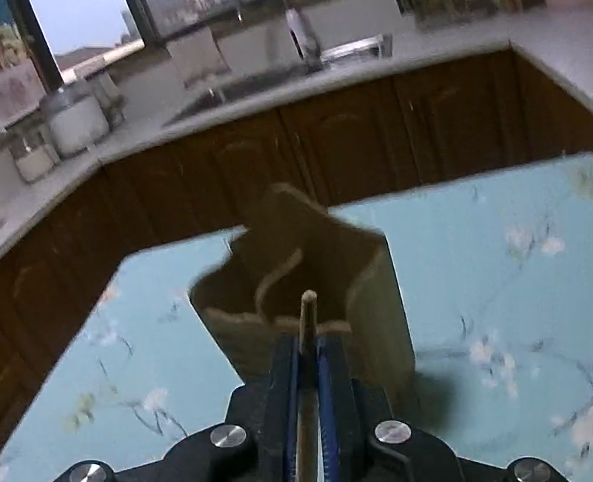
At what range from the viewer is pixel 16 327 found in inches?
43.68

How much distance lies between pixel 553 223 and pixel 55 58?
251.1cm

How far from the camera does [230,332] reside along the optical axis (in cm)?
35.5

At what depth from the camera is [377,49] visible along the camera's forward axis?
1.386 meters

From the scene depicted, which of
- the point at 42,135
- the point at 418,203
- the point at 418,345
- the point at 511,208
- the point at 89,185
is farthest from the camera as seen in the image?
the point at 42,135

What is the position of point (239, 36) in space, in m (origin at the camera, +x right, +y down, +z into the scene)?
(-0.237, -0.841, 1.745)

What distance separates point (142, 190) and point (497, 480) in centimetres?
164.1

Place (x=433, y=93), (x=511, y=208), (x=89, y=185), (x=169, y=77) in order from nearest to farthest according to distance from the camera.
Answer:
(x=511, y=208), (x=433, y=93), (x=89, y=185), (x=169, y=77)

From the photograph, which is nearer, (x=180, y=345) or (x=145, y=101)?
(x=180, y=345)

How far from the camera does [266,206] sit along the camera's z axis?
0.349 m

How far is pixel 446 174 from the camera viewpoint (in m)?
1.325

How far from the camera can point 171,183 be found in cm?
154.3

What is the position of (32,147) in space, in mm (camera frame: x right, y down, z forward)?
(-1123, -388, 1679)

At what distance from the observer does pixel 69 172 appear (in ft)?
5.125

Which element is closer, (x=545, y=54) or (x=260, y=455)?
(x=260, y=455)

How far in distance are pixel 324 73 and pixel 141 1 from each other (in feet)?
3.881

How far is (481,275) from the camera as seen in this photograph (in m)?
0.443

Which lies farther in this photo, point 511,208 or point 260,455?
point 511,208

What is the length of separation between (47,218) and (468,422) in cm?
136.8

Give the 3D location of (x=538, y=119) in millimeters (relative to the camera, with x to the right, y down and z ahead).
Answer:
(612, -304, 1011)

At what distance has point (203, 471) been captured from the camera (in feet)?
0.225

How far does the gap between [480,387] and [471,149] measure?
3.512 ft

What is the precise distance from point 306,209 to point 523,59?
961 millimetres
